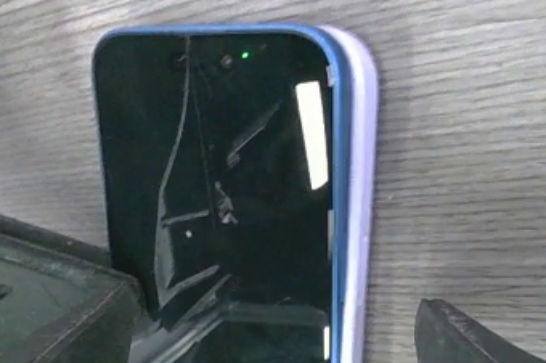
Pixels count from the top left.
Distance from the claw tips to the phone near (238, 127) is estimated at 4 centimeters.
